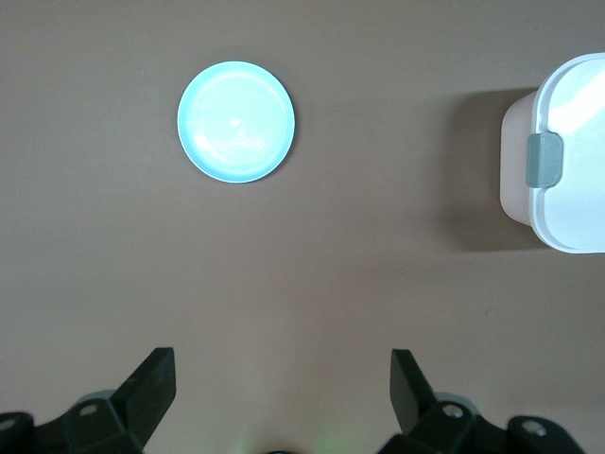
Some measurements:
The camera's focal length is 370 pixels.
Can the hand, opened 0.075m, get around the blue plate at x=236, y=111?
No.
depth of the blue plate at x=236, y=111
0.581m.
